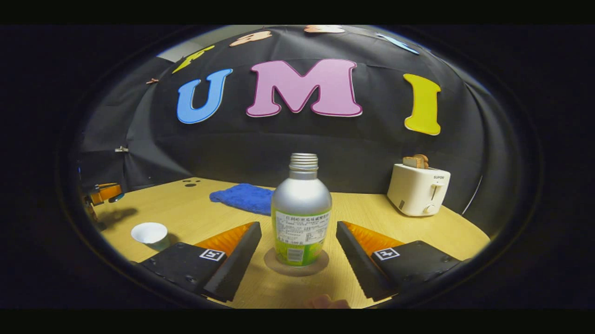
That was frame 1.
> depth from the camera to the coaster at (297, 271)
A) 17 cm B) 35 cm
A
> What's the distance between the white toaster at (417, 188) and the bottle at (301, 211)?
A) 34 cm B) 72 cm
A
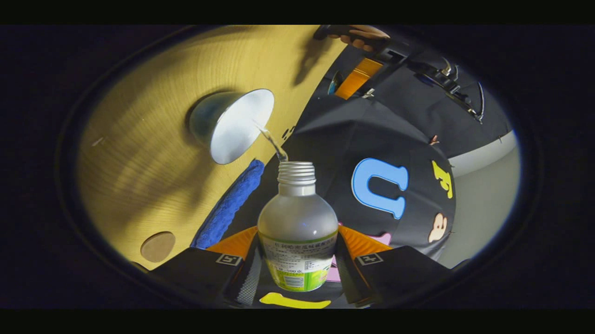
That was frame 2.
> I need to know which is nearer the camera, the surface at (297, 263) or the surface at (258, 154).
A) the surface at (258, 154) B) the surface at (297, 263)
B
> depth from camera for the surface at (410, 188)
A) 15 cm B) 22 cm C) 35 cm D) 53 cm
D
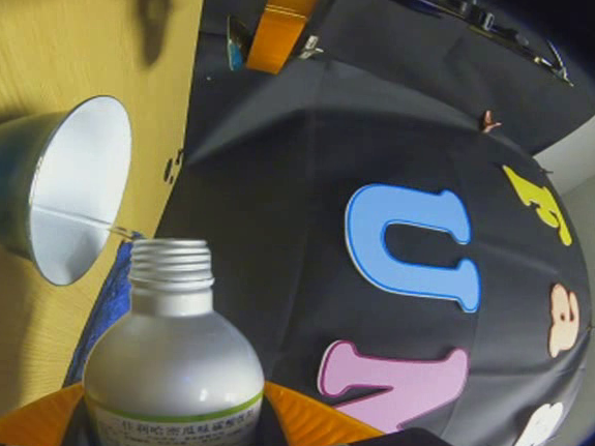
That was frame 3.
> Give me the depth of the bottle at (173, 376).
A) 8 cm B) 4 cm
A
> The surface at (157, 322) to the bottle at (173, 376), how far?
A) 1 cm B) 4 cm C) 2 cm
C
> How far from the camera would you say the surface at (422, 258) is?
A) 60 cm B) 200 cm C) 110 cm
A
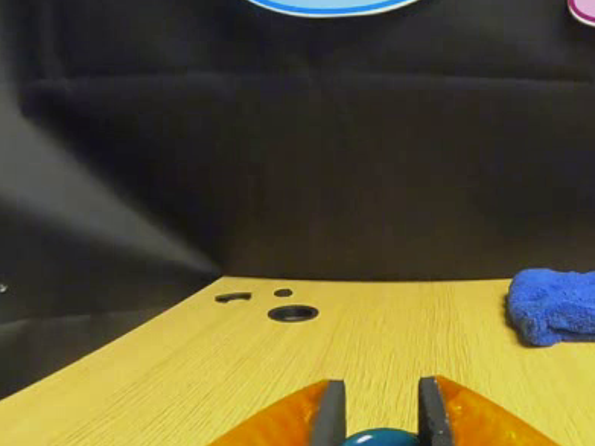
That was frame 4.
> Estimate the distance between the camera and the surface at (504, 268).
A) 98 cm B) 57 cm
B
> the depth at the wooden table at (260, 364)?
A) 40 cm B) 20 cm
A
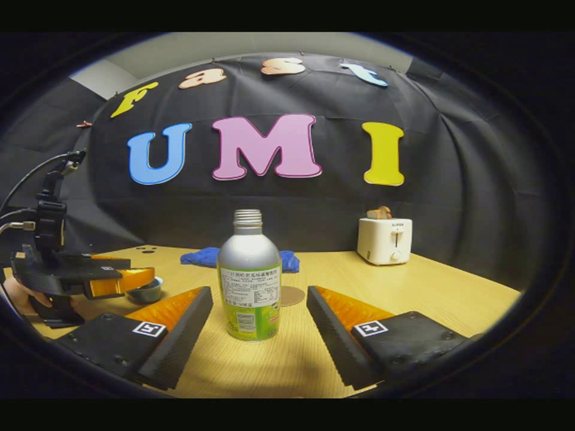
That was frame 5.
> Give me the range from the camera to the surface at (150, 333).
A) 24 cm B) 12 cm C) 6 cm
C
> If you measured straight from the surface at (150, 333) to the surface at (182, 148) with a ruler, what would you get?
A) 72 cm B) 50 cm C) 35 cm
A
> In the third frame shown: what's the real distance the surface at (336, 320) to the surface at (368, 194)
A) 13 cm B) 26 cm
B
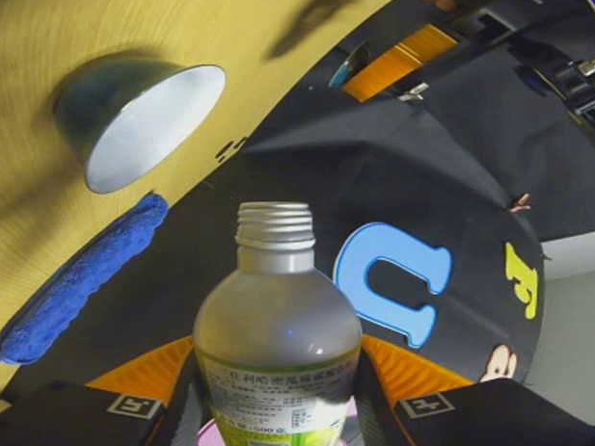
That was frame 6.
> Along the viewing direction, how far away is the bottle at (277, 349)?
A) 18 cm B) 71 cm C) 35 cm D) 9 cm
D
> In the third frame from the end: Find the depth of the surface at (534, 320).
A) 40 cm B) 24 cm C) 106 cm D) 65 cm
A
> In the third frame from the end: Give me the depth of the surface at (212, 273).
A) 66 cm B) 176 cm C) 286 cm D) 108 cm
A
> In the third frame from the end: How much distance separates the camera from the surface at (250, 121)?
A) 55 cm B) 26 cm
A
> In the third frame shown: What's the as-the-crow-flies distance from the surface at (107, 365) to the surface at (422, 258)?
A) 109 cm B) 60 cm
B
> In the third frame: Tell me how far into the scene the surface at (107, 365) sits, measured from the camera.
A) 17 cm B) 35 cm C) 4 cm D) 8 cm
D
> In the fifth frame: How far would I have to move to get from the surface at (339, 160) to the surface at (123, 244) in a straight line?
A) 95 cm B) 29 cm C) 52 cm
A
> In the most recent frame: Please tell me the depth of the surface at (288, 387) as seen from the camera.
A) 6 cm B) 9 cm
B
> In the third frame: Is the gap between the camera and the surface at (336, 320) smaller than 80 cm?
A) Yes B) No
A
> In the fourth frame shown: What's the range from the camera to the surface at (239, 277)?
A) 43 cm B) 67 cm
B
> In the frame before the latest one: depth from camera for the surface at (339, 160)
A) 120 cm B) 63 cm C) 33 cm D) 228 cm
B
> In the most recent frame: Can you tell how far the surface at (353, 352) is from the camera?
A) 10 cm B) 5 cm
A
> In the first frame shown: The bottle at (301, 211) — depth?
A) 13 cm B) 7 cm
A
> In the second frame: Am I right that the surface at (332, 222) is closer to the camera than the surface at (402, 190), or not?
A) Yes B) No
A
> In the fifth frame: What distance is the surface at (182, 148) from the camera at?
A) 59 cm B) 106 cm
A
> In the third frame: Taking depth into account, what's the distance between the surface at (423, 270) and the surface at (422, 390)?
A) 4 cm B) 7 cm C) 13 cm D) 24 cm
D
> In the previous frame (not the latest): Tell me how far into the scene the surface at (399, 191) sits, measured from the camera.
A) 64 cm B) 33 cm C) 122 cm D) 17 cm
A
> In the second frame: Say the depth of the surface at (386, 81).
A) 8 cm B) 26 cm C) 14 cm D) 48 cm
D
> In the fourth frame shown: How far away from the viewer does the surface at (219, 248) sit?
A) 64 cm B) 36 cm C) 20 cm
A
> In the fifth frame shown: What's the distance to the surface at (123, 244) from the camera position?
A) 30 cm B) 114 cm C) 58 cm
C
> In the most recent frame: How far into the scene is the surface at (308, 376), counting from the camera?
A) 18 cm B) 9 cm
B
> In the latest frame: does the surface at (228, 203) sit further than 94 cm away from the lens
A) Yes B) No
B
